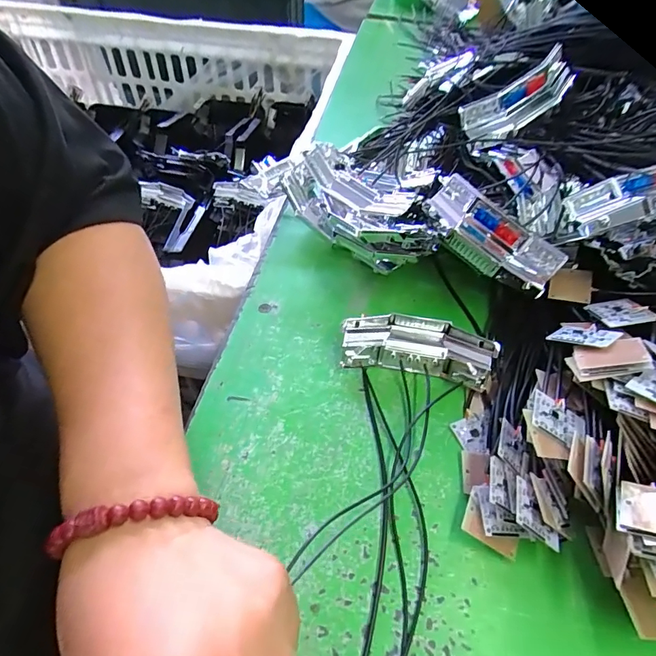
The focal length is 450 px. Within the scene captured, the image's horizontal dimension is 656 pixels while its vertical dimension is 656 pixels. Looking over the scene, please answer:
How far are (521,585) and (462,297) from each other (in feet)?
0.655

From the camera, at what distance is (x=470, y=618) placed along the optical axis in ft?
0.715

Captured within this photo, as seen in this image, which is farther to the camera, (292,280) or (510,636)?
(292,280)

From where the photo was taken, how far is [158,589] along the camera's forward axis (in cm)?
16.1

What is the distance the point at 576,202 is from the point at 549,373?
11.2 cm

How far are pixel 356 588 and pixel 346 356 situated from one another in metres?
0.134

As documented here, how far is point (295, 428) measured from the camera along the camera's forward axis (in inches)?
10.99

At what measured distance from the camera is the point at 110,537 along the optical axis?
0.576 feet

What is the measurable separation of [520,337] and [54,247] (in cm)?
28.6

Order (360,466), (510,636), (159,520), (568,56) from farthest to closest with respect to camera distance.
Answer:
(568,56) → (360,466) → (510,636) → (159,520)

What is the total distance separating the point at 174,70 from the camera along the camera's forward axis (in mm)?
900

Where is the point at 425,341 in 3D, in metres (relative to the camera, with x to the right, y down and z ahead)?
(0.067, 0.009, 0.308)

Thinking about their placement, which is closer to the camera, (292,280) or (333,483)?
(333,483)

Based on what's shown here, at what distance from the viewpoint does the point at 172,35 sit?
2.840ft

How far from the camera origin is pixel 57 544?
17.8 centimetres

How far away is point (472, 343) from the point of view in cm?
29.5

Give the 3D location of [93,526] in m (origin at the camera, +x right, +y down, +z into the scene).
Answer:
(-0.091, 0.077, 0.174)

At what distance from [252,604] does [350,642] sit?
3.07 inches

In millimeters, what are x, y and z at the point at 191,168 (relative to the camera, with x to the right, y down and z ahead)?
(-209, -244, 685)

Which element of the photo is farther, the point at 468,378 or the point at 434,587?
the point at 468,378

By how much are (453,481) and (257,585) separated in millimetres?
134

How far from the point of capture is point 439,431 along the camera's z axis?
0.921 ft

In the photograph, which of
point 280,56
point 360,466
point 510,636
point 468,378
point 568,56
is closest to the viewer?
point 510,636
